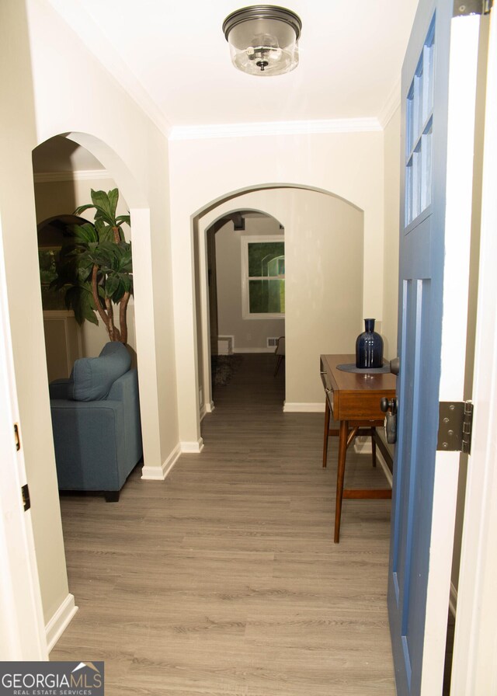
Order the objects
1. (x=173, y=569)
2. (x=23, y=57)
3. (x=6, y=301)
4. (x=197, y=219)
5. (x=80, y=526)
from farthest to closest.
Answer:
(x=197, y=219) > (x=80, y=526) > (x=173, y=569) > (x=23, y=57) > (x=6, y=301)

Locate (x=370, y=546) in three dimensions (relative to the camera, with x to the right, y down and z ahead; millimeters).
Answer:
(690, 1119, 2660)

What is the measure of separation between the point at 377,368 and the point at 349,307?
2174 mm

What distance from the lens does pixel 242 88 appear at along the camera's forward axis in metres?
3.01

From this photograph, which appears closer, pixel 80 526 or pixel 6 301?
pixel 6 301

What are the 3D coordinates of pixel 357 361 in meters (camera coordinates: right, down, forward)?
(0.70, 0.09, 3.04)

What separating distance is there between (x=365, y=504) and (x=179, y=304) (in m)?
2.14

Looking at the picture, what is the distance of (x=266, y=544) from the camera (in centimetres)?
270

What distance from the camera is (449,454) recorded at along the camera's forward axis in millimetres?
1092

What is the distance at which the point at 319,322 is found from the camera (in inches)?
202

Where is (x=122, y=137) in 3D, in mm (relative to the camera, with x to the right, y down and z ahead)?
(-759, -1268, 2836)

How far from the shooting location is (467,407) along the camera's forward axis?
3.49 feet

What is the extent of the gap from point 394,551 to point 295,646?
57 centimetres

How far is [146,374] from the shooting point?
3.53 m

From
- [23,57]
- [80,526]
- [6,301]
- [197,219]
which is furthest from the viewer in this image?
[197,219]

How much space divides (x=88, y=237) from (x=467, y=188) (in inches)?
161

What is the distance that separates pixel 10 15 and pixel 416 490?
216cm

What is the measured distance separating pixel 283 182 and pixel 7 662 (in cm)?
350

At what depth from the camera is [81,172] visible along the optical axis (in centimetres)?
505

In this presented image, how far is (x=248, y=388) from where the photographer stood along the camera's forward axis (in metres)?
6.66

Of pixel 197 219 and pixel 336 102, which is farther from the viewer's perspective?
pixel 197 219

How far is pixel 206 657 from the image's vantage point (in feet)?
6.17

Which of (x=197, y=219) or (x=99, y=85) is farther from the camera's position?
(x=197, y=219)
